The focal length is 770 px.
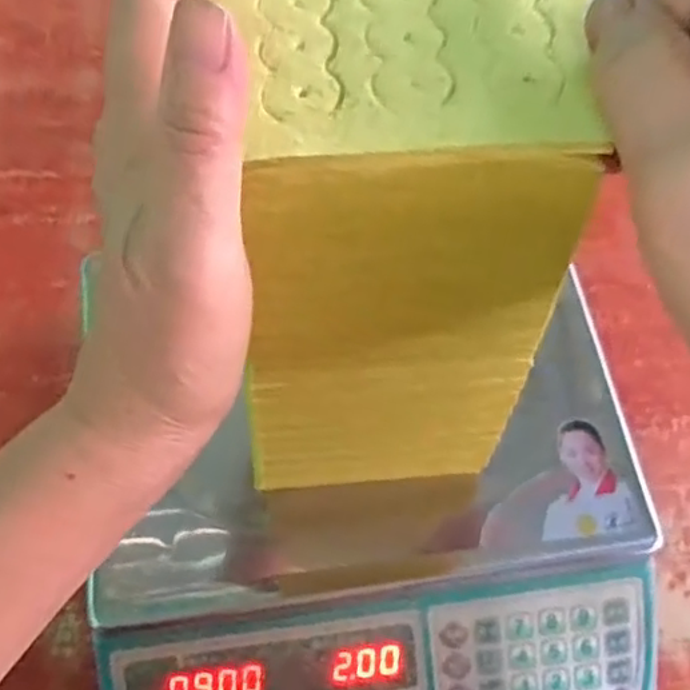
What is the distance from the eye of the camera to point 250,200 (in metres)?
0.228

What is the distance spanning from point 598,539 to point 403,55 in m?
0.276

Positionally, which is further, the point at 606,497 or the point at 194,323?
the point at 606,497

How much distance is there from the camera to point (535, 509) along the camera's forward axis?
0.403 meters

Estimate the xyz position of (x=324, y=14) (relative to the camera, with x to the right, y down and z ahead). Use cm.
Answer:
(-0.6, -9.7, 24.2)

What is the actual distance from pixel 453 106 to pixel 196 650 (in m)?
0.297

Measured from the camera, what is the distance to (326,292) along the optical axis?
280 mm

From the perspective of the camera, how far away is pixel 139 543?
38.1cm

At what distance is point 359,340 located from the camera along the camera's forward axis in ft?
1.015

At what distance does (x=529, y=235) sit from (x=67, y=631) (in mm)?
365

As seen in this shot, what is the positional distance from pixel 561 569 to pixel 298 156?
281 millimetres

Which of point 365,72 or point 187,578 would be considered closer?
point 365,72

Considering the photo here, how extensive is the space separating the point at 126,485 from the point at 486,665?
0.258m

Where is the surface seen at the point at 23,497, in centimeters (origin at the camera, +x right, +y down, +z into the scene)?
(-9.6, 4.6, 22.6)

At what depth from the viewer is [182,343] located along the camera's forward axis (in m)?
0.211

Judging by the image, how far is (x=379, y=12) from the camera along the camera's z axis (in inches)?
9.47

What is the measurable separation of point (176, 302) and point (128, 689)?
265mm

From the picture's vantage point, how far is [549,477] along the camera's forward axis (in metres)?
0.409

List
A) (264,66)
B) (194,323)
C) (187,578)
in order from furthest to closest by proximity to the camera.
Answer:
(187,578)
(264,66)
(194,323)

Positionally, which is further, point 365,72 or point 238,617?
point 238,617

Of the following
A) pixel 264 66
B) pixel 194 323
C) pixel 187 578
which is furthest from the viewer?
pixel 187 578

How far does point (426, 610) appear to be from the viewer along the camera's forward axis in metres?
0.396

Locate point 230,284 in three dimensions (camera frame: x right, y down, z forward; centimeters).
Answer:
(-3.1, -1.5, 21.1)
